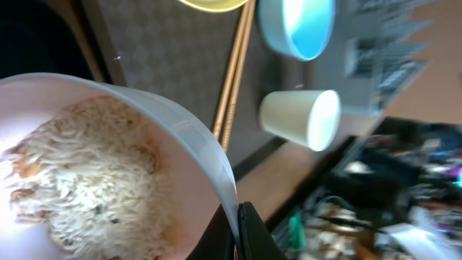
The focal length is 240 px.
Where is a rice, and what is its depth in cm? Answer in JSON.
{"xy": [92, 184], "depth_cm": 11.5}
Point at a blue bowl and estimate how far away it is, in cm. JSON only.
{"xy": [296, 21], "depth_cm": 33.3}
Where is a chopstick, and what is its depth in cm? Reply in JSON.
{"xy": [233, 78], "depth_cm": 28.0}
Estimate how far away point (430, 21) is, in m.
0.666
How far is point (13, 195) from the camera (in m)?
0.103
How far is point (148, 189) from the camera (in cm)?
12.0
